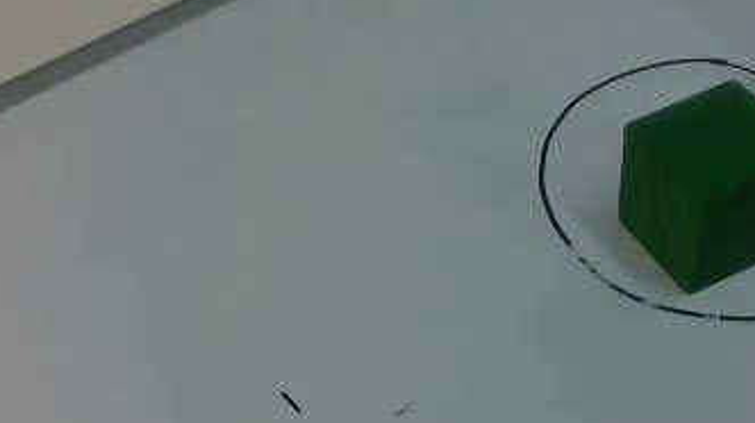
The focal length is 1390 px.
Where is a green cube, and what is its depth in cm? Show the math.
Pixel: (715, 173)
Endpoints: (679, 103), (751, 265)
Span in pixels = √((751 - 679)² + (265 - 103)²) = 177 px
Physical span ≈ 6.7 cm
Distance from the camera = focal length × physical span / span in pixels = 1390 × 6.7 / 177 = 52.6 cm
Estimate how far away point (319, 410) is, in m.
0.500
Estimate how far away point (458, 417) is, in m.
0.494
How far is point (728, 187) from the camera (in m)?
0.493
